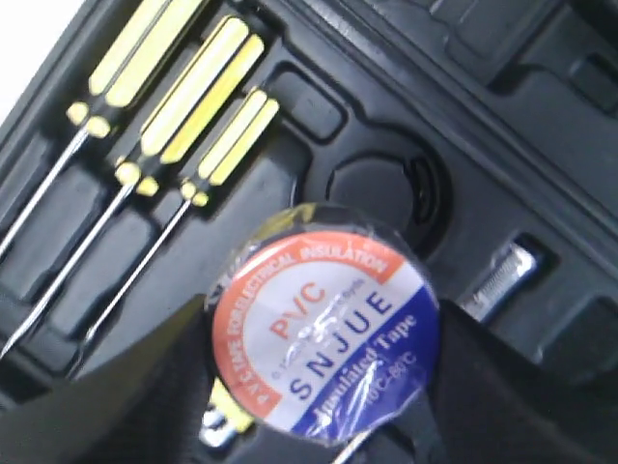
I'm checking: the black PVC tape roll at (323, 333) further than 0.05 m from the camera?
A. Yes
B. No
A.
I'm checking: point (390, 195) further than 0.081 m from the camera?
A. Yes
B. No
A.
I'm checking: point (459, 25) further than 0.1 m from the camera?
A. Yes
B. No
A.
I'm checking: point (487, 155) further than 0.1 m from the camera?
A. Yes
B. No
A.
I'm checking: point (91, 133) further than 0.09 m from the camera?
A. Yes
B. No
A.
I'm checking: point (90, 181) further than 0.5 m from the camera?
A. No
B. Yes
A.
